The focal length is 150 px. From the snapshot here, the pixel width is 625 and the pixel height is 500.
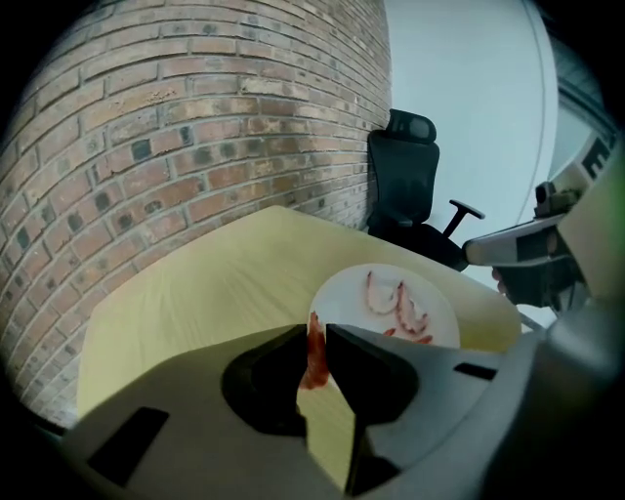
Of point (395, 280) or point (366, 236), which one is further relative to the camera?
point (366, 236)

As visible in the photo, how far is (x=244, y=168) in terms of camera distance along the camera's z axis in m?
0.34

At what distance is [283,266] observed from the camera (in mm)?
217

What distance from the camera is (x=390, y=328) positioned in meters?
0.12

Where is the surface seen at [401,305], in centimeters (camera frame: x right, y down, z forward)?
(9.3, 5.7, 13.7)

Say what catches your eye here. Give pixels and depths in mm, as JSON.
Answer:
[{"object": "red shrimp", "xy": [316, 354], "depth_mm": 101}]

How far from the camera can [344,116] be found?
0.50m

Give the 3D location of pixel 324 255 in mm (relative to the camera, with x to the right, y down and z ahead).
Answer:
(17, 6, 230)

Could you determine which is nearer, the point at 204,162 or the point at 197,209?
the point at 204,162

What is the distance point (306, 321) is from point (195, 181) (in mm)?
381

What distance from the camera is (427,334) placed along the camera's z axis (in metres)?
0.11

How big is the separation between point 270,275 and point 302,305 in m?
0.07

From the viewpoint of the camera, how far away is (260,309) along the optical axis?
6.29 inches

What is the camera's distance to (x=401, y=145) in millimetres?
669

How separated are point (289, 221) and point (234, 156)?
0.742ft

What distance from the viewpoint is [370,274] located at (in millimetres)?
175

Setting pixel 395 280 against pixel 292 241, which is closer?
pixel 395 280

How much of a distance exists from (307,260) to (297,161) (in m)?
0.40
